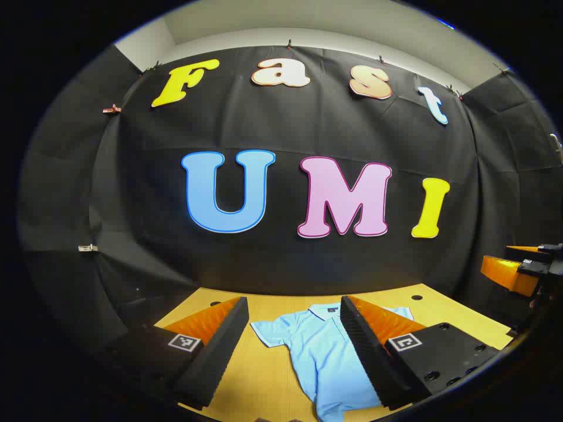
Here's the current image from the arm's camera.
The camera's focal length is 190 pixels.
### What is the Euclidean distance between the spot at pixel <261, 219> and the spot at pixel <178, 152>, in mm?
Around 449 mm, point to point.

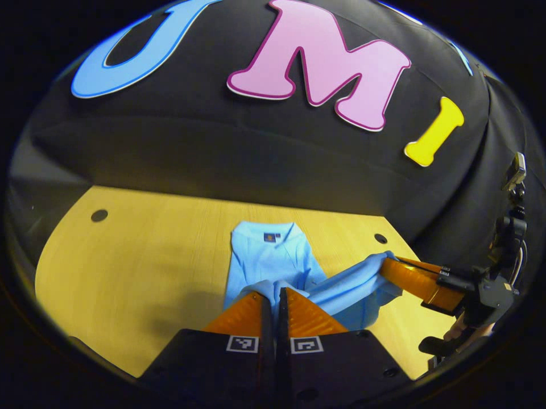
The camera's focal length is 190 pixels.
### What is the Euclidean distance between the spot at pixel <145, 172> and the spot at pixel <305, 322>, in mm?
Around 448 mm, point to point.

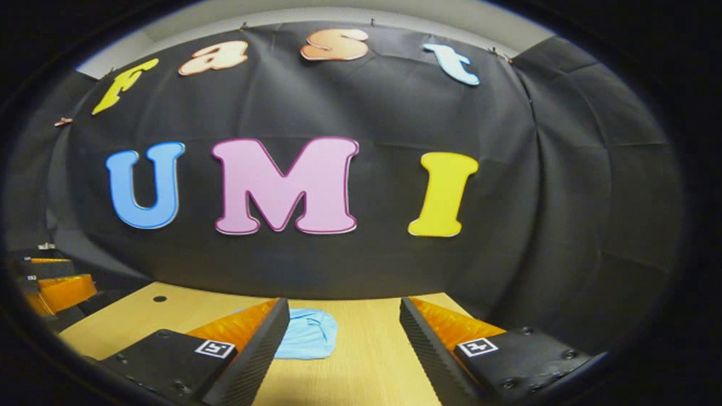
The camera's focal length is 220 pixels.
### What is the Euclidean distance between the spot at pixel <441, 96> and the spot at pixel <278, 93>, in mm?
Around 394 mm, point to point.

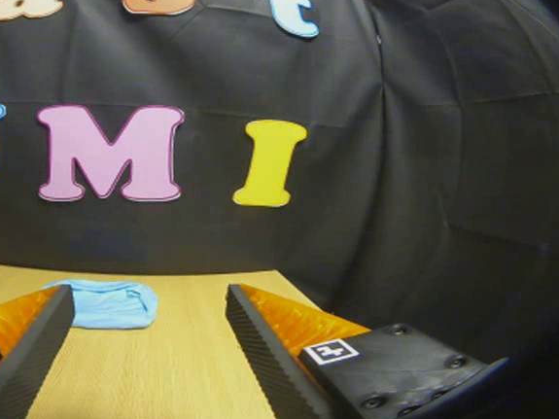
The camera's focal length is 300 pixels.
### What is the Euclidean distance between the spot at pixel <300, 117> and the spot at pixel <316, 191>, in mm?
Around 254 mm, point to point.

